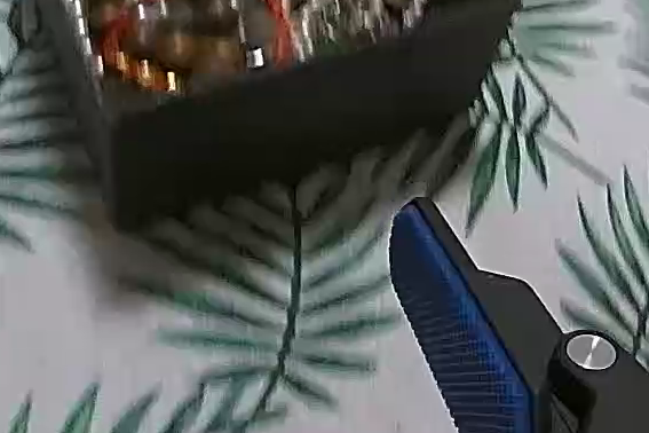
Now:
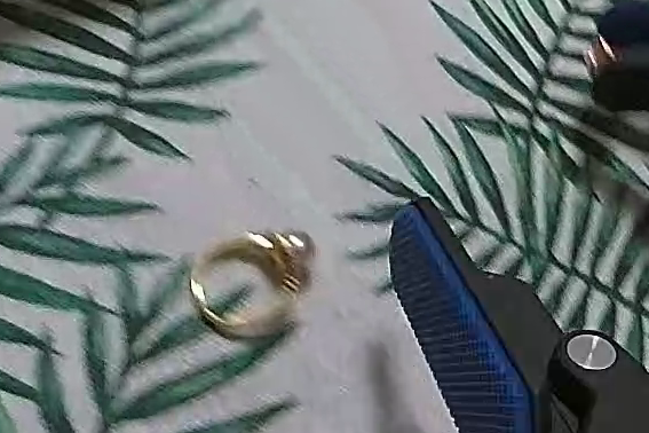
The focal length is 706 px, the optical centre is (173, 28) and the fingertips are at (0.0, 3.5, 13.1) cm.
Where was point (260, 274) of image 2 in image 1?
out of view
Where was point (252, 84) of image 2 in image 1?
[399, 335]
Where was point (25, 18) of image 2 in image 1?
[186, 255]
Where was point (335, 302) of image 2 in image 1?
out of view
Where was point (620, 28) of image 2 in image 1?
out of view
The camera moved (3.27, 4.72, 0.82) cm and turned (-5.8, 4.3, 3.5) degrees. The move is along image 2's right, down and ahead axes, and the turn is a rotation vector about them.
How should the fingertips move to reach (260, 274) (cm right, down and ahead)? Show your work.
In image 1: out of view, so can't triangulate
Estimated depth ≈ 14.1 cm
Right of the camera ≈ 1.8 cm
Down from the camera ≈ 5.1 cm
Offset = (right, down, depth) − fingertips = (1.8, 5.1, 14.1) − (0.0, 3.5, 13.1) = (1.8, 1.6, 1.0) cm
Between the fingers? no
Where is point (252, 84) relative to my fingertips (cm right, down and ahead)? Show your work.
In image 1: (399, 335)
Lens distortion: too large to triangulate
Estimated depth ≈ 17.4 cm
Right of the camera = (x − centre x) × depth / focal length = (252 − 173) × 17.4 / 706 = 1.9 cm
Down from the camera = (y − centre y) × depth / focal length = (84 − 28) × 17.4 / 706 = 1.4 cm
Offset = (right, down, depth) − fingertips = (1.9, 1.4, 17.4) − (0.0, 3.5, 13.1) = (1.9, -2.1, 4.3) cm
Between the fingers? no
